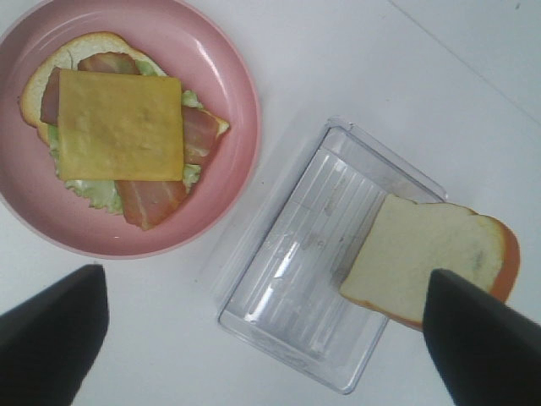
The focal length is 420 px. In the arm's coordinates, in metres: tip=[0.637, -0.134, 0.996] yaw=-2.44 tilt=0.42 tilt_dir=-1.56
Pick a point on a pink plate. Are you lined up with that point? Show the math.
Pink plate: at (167, 30)
Going straight down, the gripper lands at: (183, 211)
Error right in the picture ≈ -0.012 m
Error up in the picture ≈ 0.149 m
Picture right, in the arm's axes = (cos(yaw), sin(yaw)) = (cos(-2.44), sin(-2.44)) = (-0.764, -0.645)
Picture up, in the arm's axes = (-sin(yaw), cos(yaw)) = (0.645, -0.764)
Move = error right · picture right + error up · picture up = -0.012 · (-0.764, -0.645) + 0.149 · (0.645, -0.764) = (0.105, -0.106) m
New position = tip + move = (0.637, -0.134) + (0.105, -0.106) = (0.742, -0.240) m
Length of the move = √(0.105² + (-0.106)²) = 0.149 m
Lined up (within 0.02 m)? 0.149 ≥ 0.02, so no
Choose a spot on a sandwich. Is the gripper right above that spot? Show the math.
Sandwich: at (132, 139)
Going straight down, the gripper lands at: (183, 211)
Error right in the picture ≈ -0.040 m
Error up in the picture ≈ 0.057 m
Picture right, in the arm's axes = (cos(yaw), sin(yaw)) = (cos(-2.44), sin(-2.44)) = (-0.764, -0.645)
Picture up, in the arm's axes = (-sin(yaw), cos(yaw)) = (0.645, -0.764)
Move = error right · picture right + error up · picture up = -0.040 · (-0.764, -0.645) + 0.057 · (0.645, -0.764) = (0.067, -0.018) m
New position = tip + move = (0.637, -0.134) + (0.067, -0.018) = (0.704, -0.152) m
Length of the move = √(0.067² + (-0.018)²) = 0.069 m
Lined up (within 0.02 m)? 0.069 ≥ 0.02, so no
